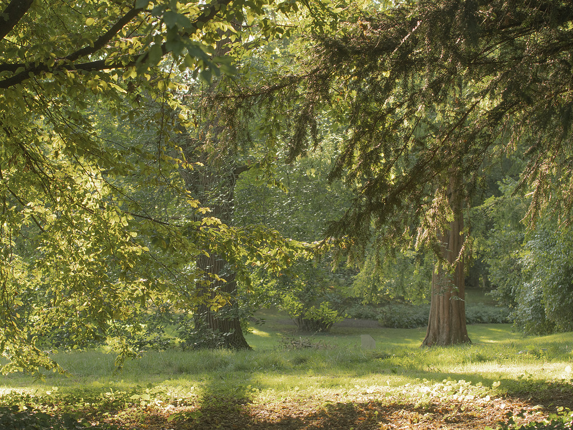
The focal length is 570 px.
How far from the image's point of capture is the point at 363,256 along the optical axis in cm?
678

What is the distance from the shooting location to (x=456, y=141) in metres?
6.42

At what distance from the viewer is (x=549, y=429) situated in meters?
4.99

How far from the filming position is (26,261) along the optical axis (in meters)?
14.8

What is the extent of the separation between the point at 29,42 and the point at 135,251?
2.82 m

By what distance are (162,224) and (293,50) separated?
9.37 feet

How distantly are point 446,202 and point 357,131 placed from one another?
55.5 inches

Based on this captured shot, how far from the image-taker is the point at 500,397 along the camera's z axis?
7420 millimetres

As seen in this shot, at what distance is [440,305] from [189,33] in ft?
39.9

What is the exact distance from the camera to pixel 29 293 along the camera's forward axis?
14115 millimetres

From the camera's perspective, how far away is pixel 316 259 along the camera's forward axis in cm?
743

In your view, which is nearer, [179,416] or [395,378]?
[179,416]

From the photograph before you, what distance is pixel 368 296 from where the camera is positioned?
1805 cm

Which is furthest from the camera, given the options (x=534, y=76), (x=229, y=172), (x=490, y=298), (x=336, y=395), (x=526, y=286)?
(x=490, y=298)

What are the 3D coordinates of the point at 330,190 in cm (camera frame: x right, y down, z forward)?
(127, -71, 1685)

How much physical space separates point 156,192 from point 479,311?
22.4 meters

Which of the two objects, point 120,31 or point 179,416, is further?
point 179,416

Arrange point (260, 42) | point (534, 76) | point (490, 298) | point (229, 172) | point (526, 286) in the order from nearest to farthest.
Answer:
point (534, 76)
point (260, 42)
point (229, 172)
point (526, 286)
point (490, 298)

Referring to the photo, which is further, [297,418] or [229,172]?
[229,172]

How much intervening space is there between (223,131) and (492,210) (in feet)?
23.9

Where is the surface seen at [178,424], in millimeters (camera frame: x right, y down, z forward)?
(-1374, 2664, 7168)

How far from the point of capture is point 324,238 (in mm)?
6747

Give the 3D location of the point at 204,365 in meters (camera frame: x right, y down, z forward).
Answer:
(-1.73, 3.18, 11.92)
